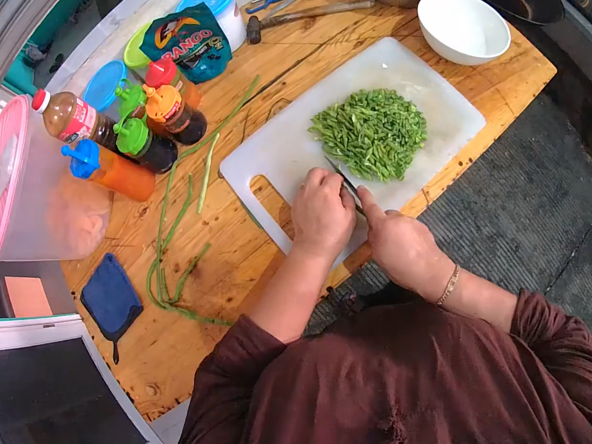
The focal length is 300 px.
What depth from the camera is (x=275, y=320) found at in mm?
360

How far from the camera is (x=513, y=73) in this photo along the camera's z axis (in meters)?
0.41

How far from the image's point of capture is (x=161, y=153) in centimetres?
50.2

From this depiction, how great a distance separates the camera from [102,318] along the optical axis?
48.1 centimetres

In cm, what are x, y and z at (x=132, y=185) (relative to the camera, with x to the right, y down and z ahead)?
(-29.4, -5.8, 46.4)

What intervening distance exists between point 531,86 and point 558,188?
109.4 cm

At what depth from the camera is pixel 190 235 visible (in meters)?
0.48

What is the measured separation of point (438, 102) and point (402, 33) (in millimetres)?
179

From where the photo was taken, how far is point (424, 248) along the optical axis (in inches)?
12.73

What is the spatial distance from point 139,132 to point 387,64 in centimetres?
43.2

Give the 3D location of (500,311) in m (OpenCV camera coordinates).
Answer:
(0.234, 0.111, 0.272)

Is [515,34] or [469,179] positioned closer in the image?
[515,34]

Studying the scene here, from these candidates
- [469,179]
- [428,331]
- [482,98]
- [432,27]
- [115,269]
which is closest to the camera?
[428,331]

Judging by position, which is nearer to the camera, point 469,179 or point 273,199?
point 273,199

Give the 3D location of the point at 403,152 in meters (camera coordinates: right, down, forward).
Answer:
(0.161, -0.105, 0.415)

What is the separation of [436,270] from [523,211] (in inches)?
47.25

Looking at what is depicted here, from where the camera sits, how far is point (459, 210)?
114.9 centimetres

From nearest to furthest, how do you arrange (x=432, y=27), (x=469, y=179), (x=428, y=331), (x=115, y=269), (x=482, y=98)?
1. (x=428, y=331)
2. (x=432, y=27)
3. (x=482, y=98)
4. (x=115, y=269)
5. (x=469, y=179)

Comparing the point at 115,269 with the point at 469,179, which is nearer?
the point at 115,269

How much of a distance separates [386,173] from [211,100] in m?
0.35

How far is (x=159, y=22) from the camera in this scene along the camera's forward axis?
340 mm

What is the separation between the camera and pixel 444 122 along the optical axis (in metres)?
0.41

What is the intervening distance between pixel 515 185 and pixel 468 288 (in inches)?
47.46
